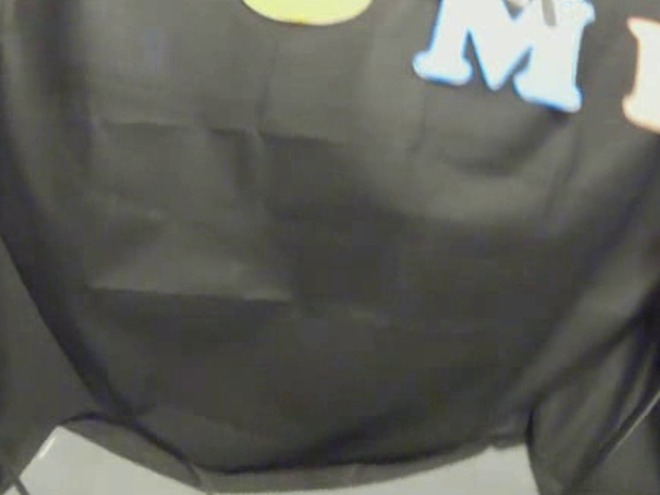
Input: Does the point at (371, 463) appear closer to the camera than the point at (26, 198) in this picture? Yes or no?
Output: No
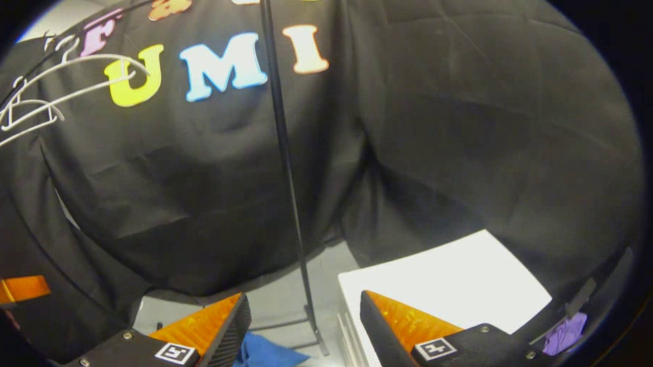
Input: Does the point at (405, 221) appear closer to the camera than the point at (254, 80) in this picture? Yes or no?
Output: No
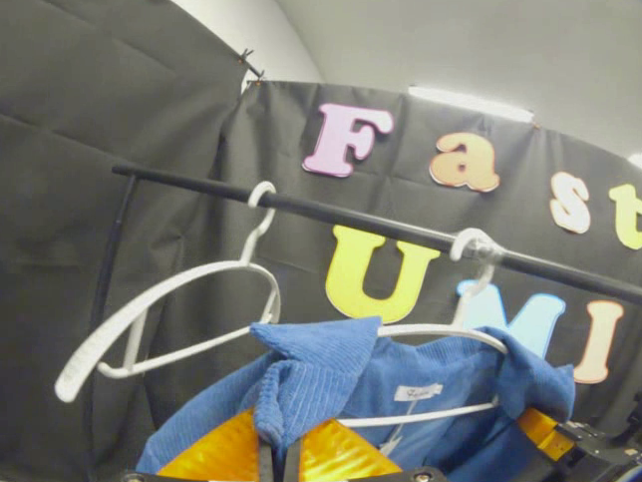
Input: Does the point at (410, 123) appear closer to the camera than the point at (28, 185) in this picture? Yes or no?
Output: No
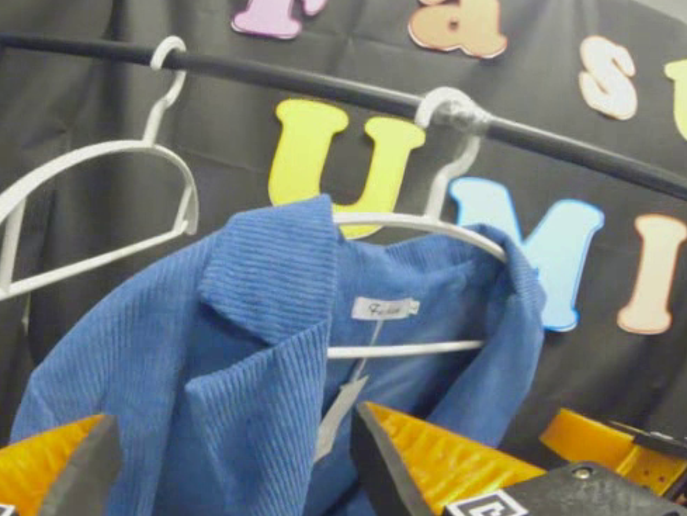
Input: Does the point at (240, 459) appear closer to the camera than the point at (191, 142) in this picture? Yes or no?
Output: Yes
